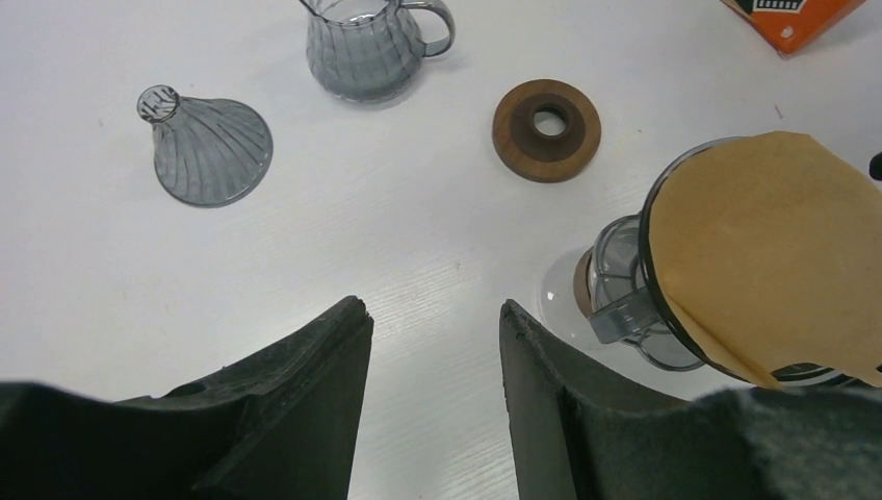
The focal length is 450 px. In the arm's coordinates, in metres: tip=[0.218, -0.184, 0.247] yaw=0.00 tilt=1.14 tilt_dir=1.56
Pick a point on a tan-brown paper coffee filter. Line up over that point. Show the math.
Tan-brown paper coffee filter: at (767, 216)
Where the gripper would land: (441, 345)
Error right in the picture ~ 0.128 m
Error up in the picture ~ 0.037 m
Picture right, in the arm's axes = (cos(yaw), sin(yaw)) = (cos(0.00), sin(0.00)) = (1.000, 0.000)
Picture up, in the arm's axes = (-sin(yaw), cos(yaw)) = (0.000, 1.000)
Move = error right * picture right + error up * picture up = 0.128 * (1.000, 0.000) + 0.037 * (0.000, 1.000) = (0.128, 0.037) m
Goal = tip + move = (0.218, -0.184) + (0.128, 0.037) = (0.346, -0.147) m
Distance to move = sqrt(0.128**2 + 0.037**2) = 0.133 m
Lined up already (within 0.02 m)? 0.133 >= 0.02, so no
